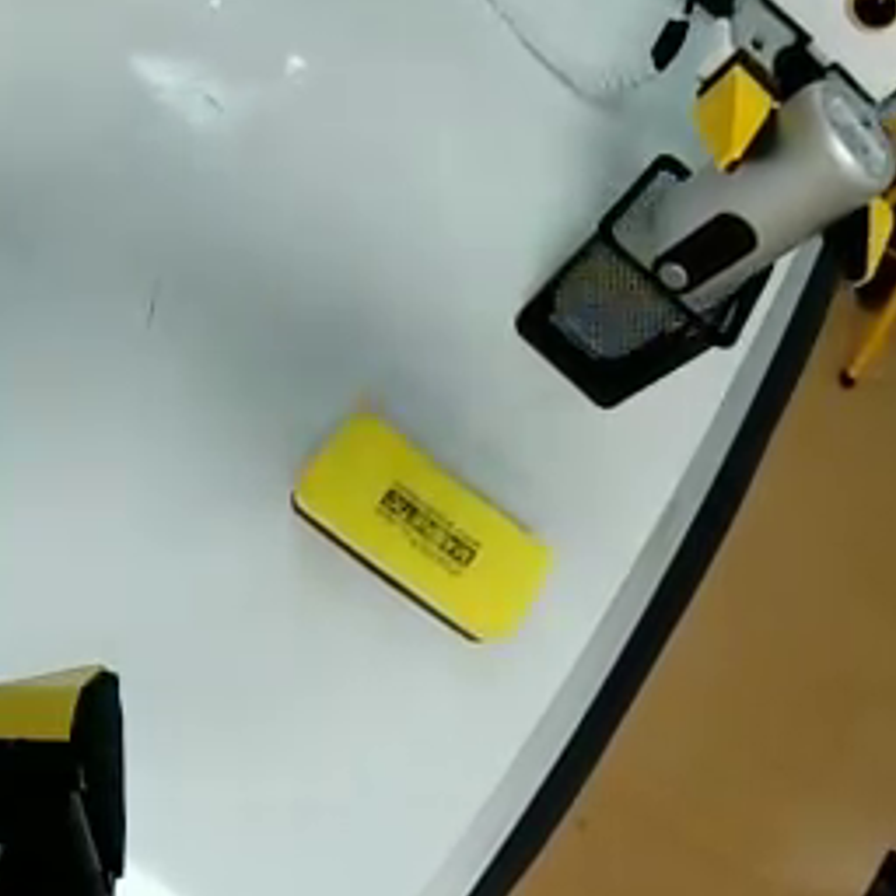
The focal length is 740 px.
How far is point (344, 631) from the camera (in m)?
0.290
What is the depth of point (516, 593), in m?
0.303
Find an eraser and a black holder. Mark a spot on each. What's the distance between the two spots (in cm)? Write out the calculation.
Eraser: at (421, 526), depth ≈ 29.8 cm
Black holder: at (628, 299), depth ≈ 32.9 cm
Difference across the image ≈ 13.1 cm
Depth difference = 32.9 - 29.8 = 3.1 cm
Distance = sqrt(difference across the image^2 + depth difference^2) = sqrt(13.1^2 + 3.1^2) = 13.5 cm
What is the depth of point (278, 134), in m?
0.369
